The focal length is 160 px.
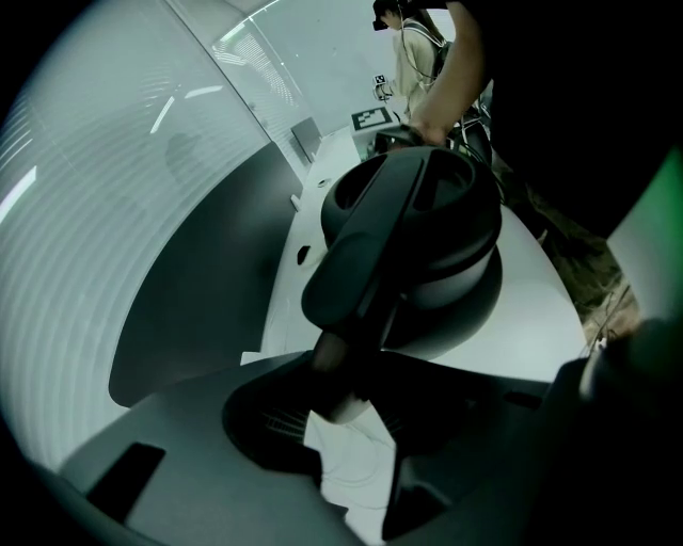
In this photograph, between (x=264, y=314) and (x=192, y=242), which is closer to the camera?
(x=192, y=242)

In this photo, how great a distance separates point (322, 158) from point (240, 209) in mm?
775

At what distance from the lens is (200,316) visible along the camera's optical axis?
20.5 centimetres

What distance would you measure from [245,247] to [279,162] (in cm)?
40.2

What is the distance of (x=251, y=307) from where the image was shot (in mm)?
314

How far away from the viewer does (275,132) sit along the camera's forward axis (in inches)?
22.21

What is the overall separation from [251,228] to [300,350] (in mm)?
300

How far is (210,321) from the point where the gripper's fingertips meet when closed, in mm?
255

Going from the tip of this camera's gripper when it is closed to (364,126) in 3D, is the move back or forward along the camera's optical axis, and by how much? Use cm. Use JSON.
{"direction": "forward", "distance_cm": 5.9}

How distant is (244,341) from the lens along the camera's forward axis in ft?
0.899

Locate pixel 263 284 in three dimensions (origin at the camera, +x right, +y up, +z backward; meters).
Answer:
(-0.189, -0.027, -0.362)

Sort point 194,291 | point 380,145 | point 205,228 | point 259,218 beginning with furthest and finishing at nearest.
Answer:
1. point 259,218
2. point 205,228
3. point 194,291
4. point 380,145

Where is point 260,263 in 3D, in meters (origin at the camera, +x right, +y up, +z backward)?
(-0.198, 0.022, -0.368)

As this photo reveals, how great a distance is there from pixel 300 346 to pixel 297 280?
15.7 cm

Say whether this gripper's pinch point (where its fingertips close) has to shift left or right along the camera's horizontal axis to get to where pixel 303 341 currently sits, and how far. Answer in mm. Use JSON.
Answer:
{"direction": "left", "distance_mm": 82}

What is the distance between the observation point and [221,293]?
253mm

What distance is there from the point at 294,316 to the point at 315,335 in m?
0.072

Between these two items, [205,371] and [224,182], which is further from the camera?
[224,182]

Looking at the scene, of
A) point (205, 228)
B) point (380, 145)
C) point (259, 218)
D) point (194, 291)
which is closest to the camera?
point (380, 145)

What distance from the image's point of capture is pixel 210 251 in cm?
24.6

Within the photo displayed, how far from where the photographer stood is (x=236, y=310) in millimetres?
276

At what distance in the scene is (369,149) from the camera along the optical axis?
0.191m

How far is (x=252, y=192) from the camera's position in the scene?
370mm

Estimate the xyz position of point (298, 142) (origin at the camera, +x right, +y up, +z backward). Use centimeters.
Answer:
(-23.8, 71.5, -72.1)

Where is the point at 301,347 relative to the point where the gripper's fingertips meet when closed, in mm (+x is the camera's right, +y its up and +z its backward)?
(-86, -89, -178)

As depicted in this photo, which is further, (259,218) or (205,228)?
(259,218)

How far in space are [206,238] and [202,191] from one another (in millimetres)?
146
